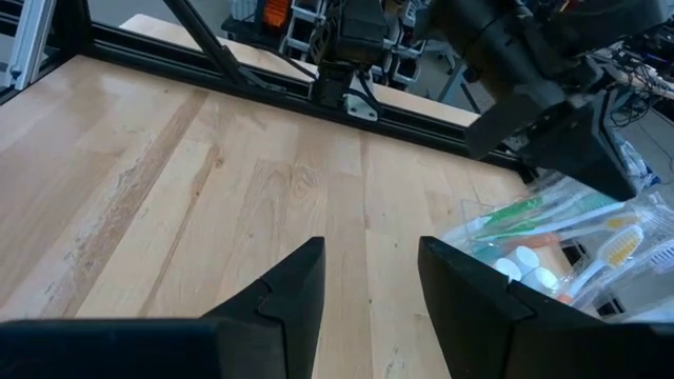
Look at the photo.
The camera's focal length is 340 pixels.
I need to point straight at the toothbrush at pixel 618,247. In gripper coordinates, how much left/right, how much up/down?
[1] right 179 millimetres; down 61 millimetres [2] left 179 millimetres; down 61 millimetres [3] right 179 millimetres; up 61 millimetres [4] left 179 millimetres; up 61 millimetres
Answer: [1] right 179 millimetres; down 61 millimetres
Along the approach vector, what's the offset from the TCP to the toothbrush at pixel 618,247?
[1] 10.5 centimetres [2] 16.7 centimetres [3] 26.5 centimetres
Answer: [1] 10.5 centimetres
